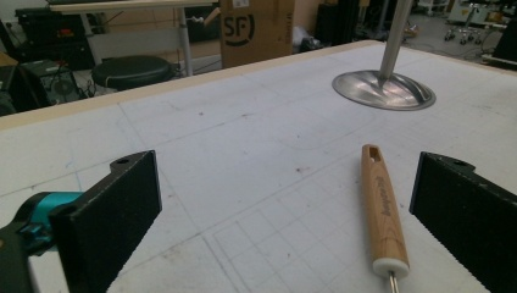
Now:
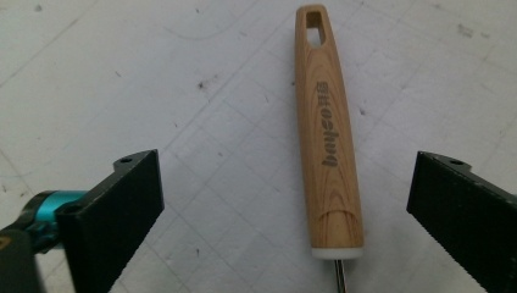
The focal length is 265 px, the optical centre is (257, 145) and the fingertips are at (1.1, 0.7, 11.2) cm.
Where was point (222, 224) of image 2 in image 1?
[307, 242]
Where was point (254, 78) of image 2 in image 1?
[332, 174]
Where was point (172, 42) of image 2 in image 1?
[281, 146]
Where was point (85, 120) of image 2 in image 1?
[220, 169]
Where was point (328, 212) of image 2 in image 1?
[386, 237]
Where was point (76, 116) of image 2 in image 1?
[214, 166]
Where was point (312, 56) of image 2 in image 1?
[374, 165]
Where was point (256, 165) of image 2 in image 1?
[332, 216]
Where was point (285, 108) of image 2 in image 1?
[352, 192]
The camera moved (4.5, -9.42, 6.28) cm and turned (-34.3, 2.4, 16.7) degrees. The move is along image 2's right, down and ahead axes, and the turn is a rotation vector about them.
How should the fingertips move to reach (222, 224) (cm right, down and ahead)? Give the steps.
Same point in image 1: (307, 242)
Lens distortion: small
Corrected for the turn = (307, 242) rotated by (34.3, -2.4, -16.7) degrees = (296, 63)
Disparity in y = 63 − 224 = -161 px
Pixels from centre = 63 − 145 = -82 px
Depth = (focal length × move down − pixels from centre × move ahead) ÷ disparity = (265 × (-9.42) − (-82) × 6.28) ÷ (-161) = (-2496.3 − (-514.96)) ÷ (-161) = -1981.34 ÷ (-161) = 12.3 cm
Right of the camera = (x − centre x) × depth ÷ focal length = (222 − 257) × 12.3 ÷ 265 = -1.6 cm
Down from the camera = (y − centre y) × depth ÷ focal length = (224 − 145) × 12.3 ÷ 265 = 3.7 cm
Offset = (right, down, depth) − fingertips = (-1.6, 3.7, 12.3) − (1.1, 0.7, 11.2) = (-2.7, 3.0, 1.1) cm
Between the fingers? no
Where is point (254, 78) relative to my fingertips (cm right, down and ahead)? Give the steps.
Same point in image 1: (332, 174)
Lens distortion: small
Corrected for the turn = (332, 174) rotated by (34.3, -2.4, -16.7) degrees = (310, -19)
Disparity in y = -19 − 78 = -97 px
Pixels from centre = -19 − 145 = -164 px
Depth = (focal length × move down − pixels from centre × move ahead) ÷ disparity = (265 × (-9.42) − (-164) × 6.28) ÷ (-97) = (-2496.3 − (-1029.92)) ÷ (-97) = -1466.38 ÷ (-97) = 15.1 cm
Right of the camera = (x − centre x) × depth ÷ focal length = (254 − 257) × 15.1 ÷ 265 = -0.2 cm
Down from the camera = (y − centre y) × depth ÷ focal length = (78 − 145) × 15.1 ÷ 265 = -3.8 cm
Offset = (right, down, depth) − fingertips = (-0.2, -3.8, 15.1) − (1.1, 0.7, 11.2) = (-1.3, -4.5, 3.9) cm
Between the fingers? no
